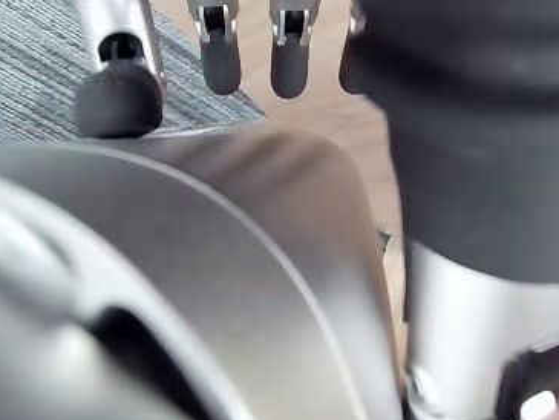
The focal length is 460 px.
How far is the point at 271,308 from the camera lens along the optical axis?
0.070 m

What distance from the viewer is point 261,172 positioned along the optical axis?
0.099 meters

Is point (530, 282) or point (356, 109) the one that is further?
point (356, 109)

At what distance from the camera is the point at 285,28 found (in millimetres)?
148

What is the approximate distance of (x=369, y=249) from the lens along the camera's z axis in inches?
4.51

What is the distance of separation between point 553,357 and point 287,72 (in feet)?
0.419

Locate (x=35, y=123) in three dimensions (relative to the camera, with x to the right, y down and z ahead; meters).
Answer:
(-0.234, -0.084, 0.441)

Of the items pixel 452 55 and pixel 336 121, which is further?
pixel 336 121

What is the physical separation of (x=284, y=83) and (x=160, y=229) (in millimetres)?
118

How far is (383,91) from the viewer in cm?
5.2

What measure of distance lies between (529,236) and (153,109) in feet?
0.292

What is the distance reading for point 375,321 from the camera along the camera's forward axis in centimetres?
9.3

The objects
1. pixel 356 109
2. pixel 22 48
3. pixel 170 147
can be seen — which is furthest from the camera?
pixel 22 48

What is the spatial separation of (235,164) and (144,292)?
0.041 meters

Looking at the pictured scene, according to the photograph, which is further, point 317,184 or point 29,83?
point 29,83

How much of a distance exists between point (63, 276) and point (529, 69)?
64 millimetres

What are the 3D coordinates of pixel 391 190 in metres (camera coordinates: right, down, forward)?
(0.111, -0.020, 0.461)

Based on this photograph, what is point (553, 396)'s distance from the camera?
71 millimetres

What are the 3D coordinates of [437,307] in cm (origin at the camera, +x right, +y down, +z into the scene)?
(2.1, 1.3, 6.3)

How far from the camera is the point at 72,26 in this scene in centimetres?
45.4

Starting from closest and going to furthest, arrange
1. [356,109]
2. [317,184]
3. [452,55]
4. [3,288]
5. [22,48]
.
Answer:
[452,55], [3,288], [317,184], [356,109], [22,48]

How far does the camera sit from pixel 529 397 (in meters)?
0.069

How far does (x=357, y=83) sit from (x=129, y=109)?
0.068m
